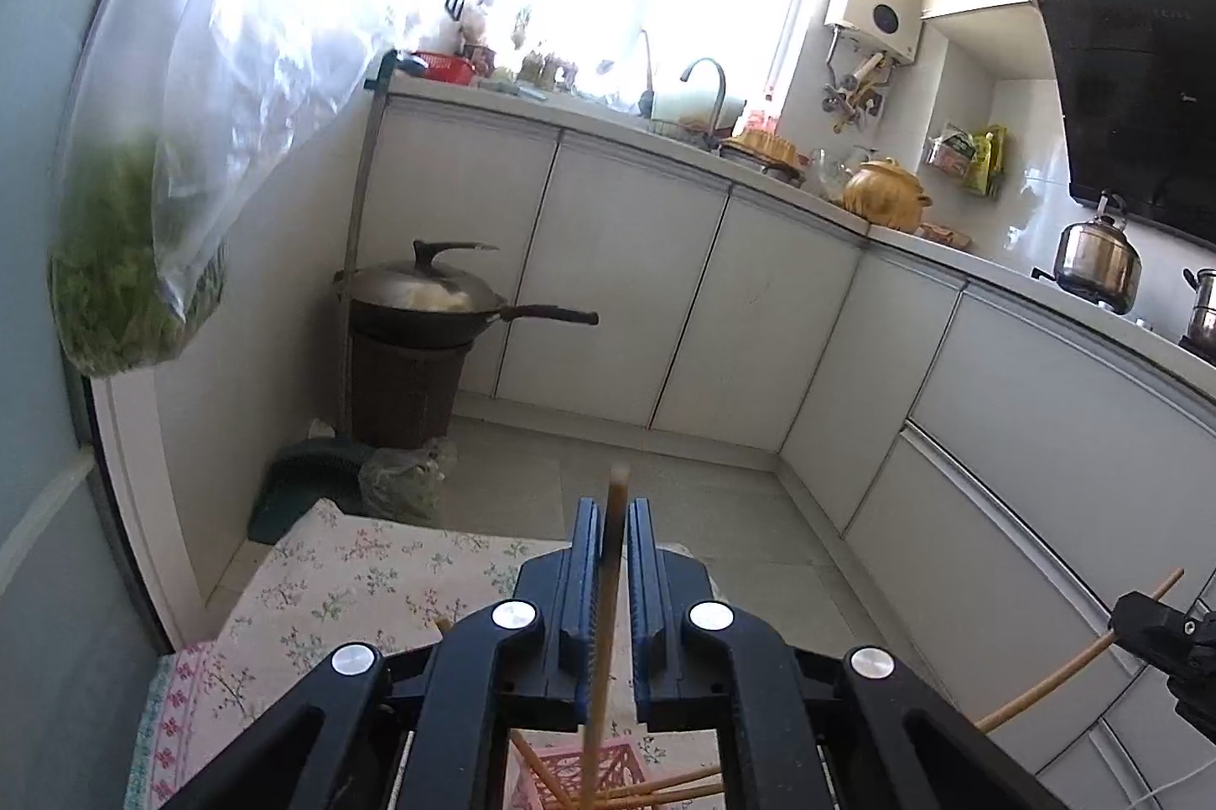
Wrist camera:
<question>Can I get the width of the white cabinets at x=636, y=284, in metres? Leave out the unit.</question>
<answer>0.387</answer>
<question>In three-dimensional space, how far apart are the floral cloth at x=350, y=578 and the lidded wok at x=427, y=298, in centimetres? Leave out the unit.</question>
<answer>53.9</answer>
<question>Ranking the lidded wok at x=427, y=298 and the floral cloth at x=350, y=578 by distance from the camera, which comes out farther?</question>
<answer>lidded wok</answer>
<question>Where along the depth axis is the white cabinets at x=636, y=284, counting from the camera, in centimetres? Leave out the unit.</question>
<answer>117.5</answer>
